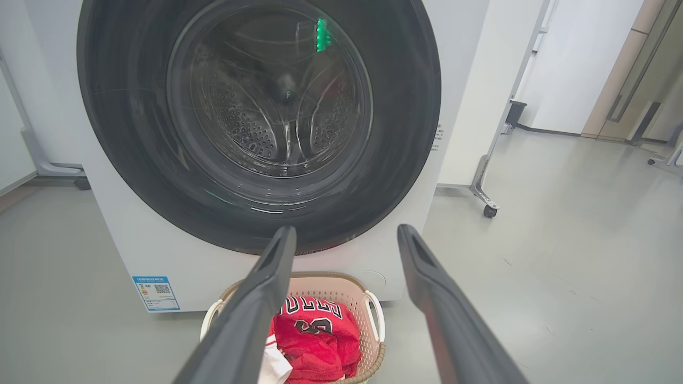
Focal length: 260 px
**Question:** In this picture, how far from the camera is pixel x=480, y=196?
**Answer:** 112.2 centimetres

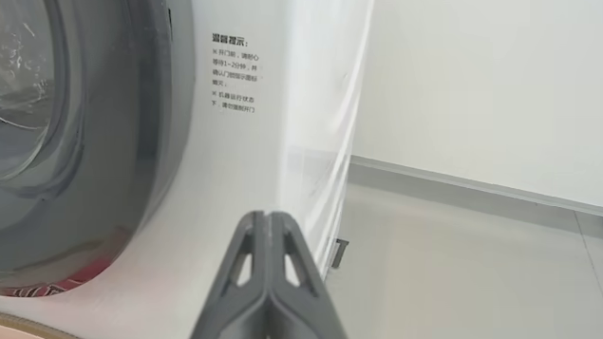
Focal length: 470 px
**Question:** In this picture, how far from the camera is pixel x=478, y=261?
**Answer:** 79.8 centimetres

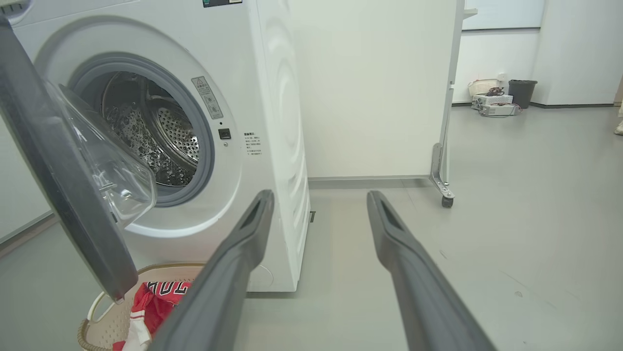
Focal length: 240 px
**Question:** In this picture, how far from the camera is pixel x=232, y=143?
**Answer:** 44.8 centimetres

